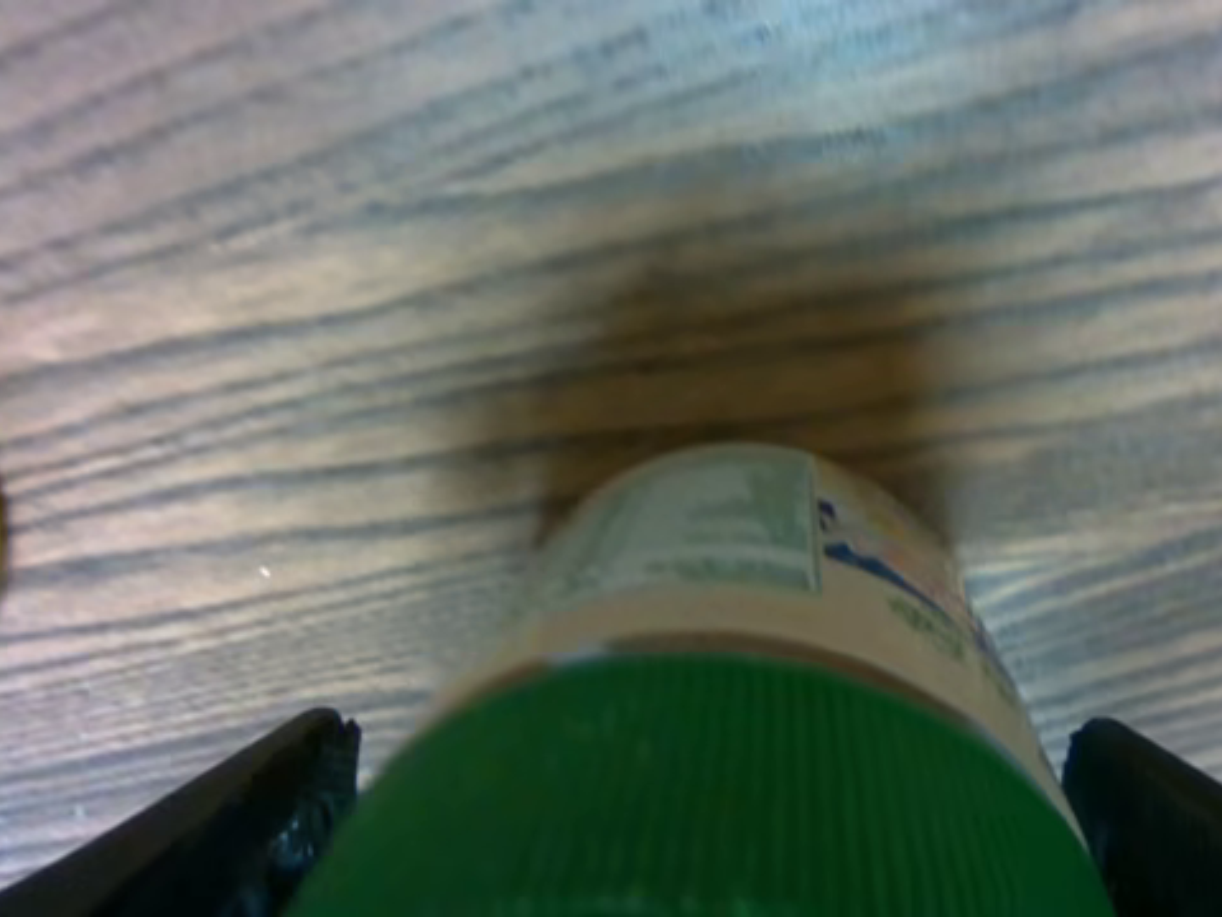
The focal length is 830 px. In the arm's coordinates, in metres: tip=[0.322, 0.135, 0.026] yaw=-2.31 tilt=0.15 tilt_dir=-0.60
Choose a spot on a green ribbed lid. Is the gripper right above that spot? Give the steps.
Green ribbed lid: at (719, 739)
Where the gripper would land: (738, 621)
Gap right in the picture: about 0.000 m
Gap up in the picture: about 0.023 m (measured parallel to the ground, though from here the point appears below the landing spot)
Picture right, in the arm's axes = (cos(yaw), sin(yaw)) = (cos(-2.31), sin(-2.31)) = (-0.674, -0.739)
Picture up, in the arm's axes = (-sin(yaw), cos(yaw)) = (0.739, -0.674)
Move = gap right * picture right + gap up * picture up = 0.000 * (-0.674, -0.739) + 0.023 * (0.739, -0.674) = (0.017, -0.016) m
Target = tip + move = (0.322, 0.135) + (0.017, -0.016) = (0.339, 0.119) m
Length of the move = sqrt(0.017^2 + (-0.016)^2) = 0.023 m
Lined up (within 0.02 m)? 0.023 >= 0.02, so no
